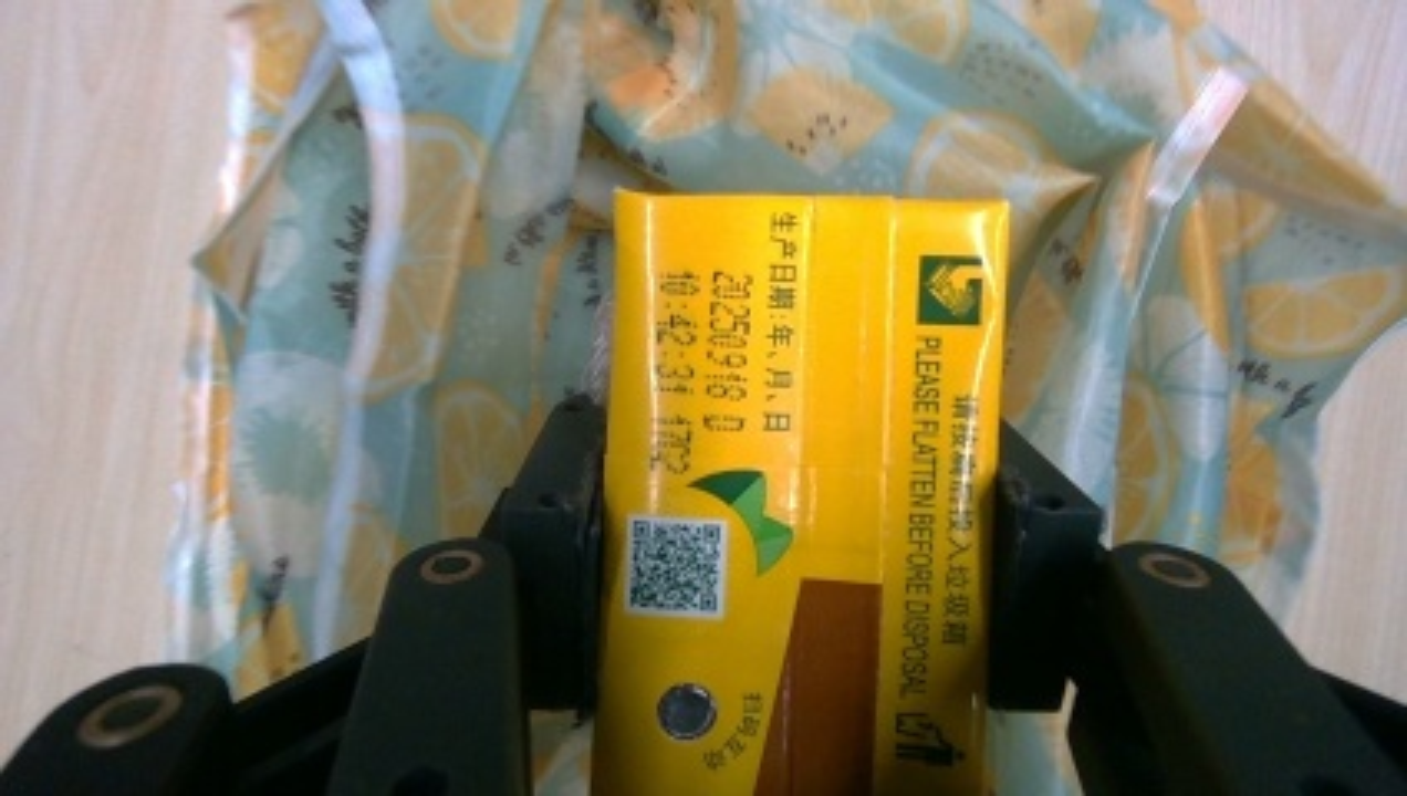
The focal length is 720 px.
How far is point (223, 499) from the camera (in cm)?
20.3
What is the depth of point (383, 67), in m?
0.131
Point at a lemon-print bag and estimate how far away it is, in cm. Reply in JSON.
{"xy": [446, 124], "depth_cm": 12.8}
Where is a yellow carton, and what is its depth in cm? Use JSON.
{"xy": [814, 306], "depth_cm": 7.7}
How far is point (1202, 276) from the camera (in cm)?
15.0
